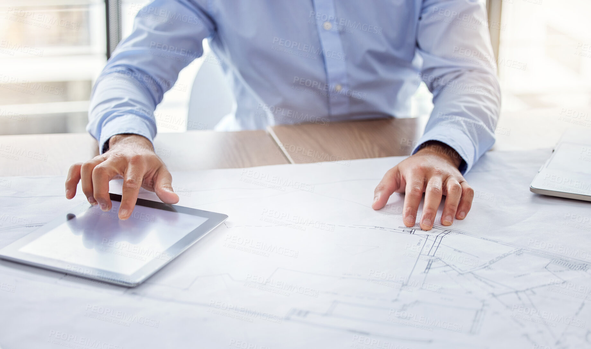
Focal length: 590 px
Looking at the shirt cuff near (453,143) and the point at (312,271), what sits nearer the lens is the point at (312,271).
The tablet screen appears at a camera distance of 69.3 cm.
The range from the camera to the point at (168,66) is 113.9 cm.
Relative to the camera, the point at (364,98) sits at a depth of 125.5 cm.
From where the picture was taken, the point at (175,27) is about 115.5 cm away.
